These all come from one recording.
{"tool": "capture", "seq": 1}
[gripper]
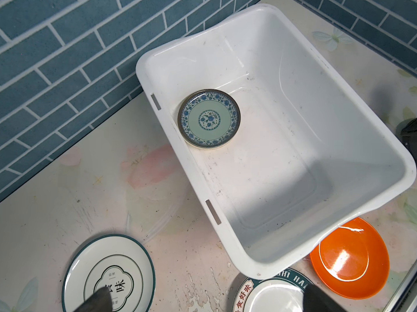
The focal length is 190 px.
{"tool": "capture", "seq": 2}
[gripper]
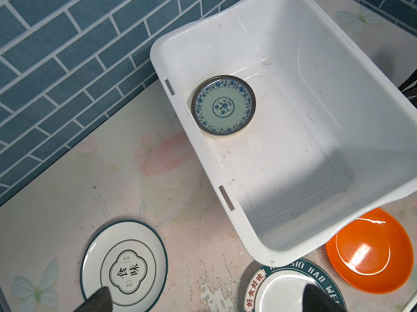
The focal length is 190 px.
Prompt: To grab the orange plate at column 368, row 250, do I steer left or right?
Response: Right

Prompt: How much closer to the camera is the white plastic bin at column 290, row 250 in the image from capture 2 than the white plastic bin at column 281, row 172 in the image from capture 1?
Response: 7.7 in

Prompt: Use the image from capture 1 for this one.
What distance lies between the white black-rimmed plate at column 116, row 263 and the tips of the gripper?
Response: 14.6 in

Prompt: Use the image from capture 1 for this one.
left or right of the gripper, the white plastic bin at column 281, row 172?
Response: Right

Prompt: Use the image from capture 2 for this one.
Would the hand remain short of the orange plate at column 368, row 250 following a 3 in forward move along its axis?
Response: Yep

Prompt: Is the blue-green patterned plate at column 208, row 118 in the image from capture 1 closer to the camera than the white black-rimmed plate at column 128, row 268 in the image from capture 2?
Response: Nope

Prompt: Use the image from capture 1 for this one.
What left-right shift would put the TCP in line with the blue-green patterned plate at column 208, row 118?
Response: Right: 0.5 in

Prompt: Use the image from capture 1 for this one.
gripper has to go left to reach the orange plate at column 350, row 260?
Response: Nope

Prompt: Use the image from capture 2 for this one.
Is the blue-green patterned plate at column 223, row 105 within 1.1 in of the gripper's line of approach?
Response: Nope

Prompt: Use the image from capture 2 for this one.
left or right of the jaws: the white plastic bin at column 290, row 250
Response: Right

